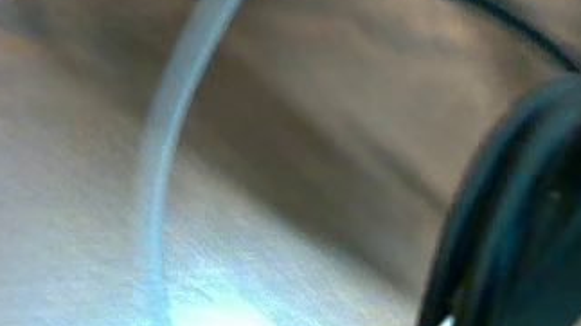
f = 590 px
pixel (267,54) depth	18.9cm
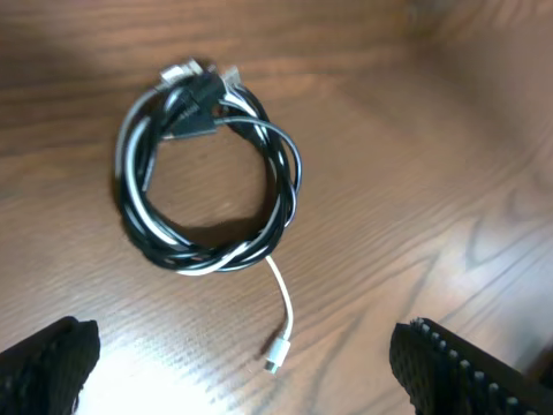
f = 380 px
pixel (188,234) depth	23.6cm
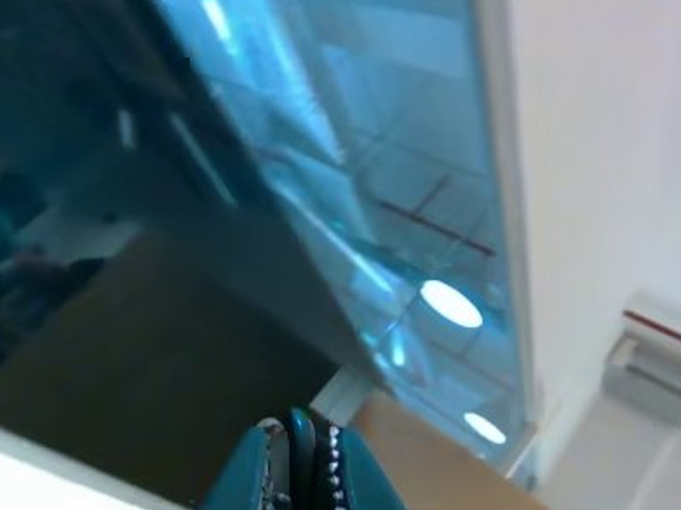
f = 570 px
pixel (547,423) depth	176.3cm
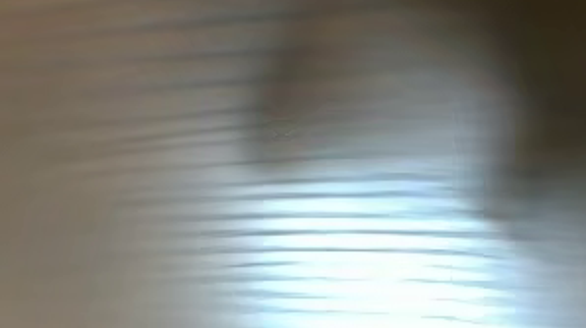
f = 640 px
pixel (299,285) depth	13.3cm
